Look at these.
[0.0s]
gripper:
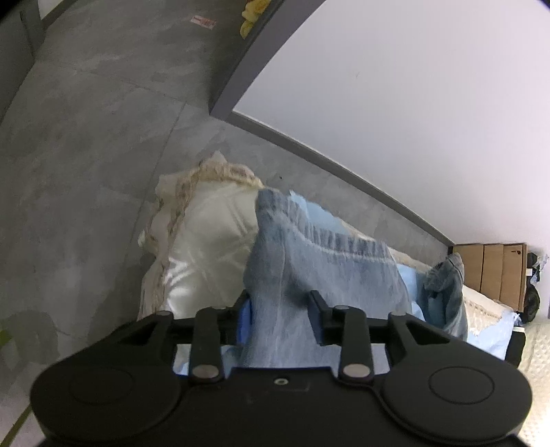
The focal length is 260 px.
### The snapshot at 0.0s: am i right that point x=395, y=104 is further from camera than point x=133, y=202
no

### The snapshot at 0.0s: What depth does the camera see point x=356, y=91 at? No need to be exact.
about 53 centimetres

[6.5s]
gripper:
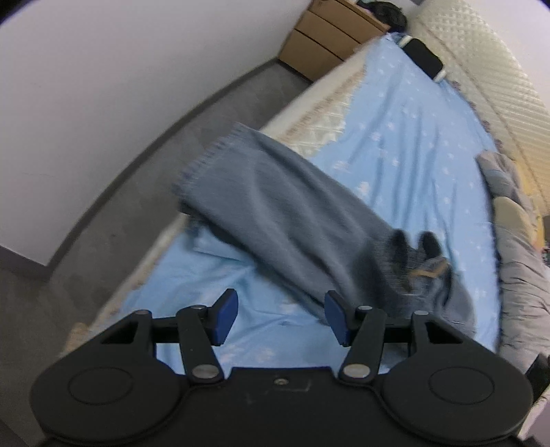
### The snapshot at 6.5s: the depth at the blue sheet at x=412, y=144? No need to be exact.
about 59 centimetres

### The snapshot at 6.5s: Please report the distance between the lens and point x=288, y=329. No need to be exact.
about 33 centimetres

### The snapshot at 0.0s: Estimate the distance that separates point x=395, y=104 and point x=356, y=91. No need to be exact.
about 10 centimetres

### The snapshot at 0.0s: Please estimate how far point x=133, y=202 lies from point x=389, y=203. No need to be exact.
about 102 centimetres

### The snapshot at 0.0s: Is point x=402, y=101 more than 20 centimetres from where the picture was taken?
yes

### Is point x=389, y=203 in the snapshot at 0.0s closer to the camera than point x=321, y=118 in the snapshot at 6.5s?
no

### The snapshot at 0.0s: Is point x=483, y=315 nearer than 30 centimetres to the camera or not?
no

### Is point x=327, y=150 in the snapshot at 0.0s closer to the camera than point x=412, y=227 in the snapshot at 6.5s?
no

